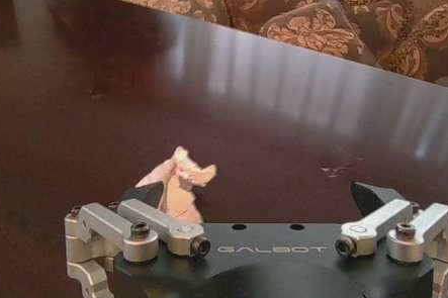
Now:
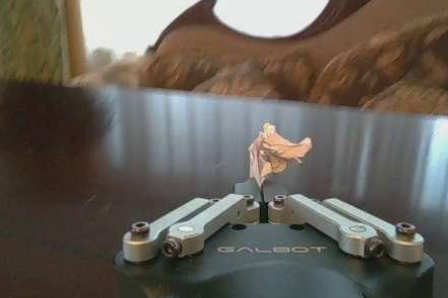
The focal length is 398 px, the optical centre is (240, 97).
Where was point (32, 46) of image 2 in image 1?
out of view
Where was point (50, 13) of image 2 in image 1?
out of view
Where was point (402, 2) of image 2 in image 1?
out of view
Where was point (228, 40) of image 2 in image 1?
out of view
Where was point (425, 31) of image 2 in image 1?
out of view
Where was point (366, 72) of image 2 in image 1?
out of view
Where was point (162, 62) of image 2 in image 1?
out of view
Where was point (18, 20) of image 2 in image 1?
out of view
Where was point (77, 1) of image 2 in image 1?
out of view
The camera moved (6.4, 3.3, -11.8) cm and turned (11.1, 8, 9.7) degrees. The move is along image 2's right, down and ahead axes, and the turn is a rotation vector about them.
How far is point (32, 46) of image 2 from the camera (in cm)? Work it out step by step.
Match in image 1: out of view, so can't triangulate
Depth ~ 202.3 cm
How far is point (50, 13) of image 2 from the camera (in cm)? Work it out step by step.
Match in image 1: out of view, so can't triangulate
Depth ~ 199.2 cm
